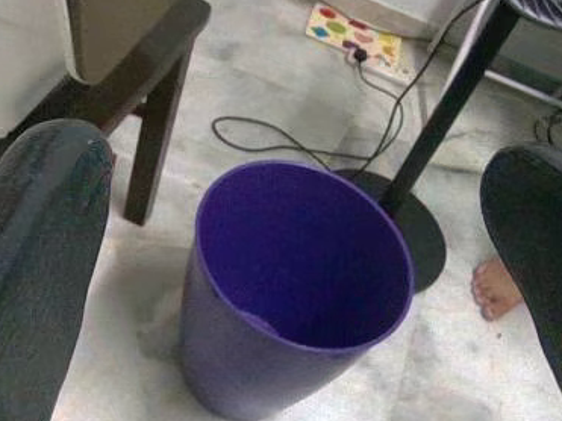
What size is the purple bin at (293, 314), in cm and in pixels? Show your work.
Physical size ≈ 31.9 cm
Endpoints: (278, 409), (318, 170)
Size in the image = √((318 - 278)² + (409 - 170)²) = 242 px
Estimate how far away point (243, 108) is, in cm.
139.4
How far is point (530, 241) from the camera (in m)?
0.090
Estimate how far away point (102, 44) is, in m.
0.450
